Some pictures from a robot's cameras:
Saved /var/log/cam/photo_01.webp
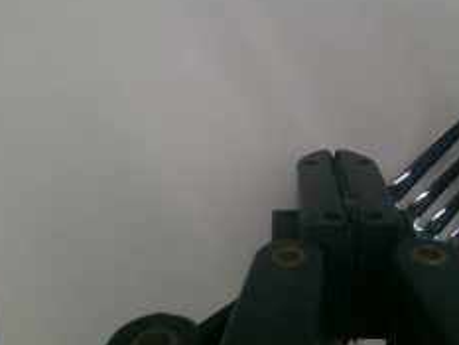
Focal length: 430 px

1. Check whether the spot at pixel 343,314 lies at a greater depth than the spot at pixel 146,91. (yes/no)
no
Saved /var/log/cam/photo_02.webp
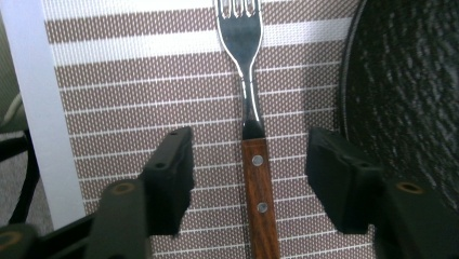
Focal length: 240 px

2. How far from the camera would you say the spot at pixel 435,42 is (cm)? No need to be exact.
12 cm
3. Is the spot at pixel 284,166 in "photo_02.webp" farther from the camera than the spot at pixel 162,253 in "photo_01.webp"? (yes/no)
yes
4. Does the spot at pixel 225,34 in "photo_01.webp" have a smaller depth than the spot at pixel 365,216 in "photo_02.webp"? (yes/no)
no
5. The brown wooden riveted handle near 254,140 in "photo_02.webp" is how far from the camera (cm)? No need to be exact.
13 cm
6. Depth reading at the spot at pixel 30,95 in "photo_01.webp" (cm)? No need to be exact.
13 cm
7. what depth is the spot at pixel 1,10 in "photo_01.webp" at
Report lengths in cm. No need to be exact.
13 cm
